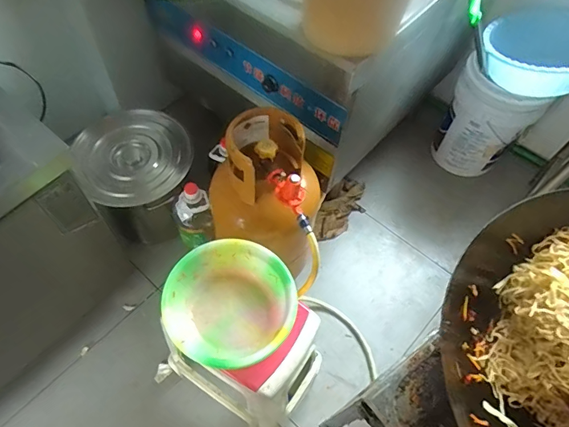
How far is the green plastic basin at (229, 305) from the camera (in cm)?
95.6
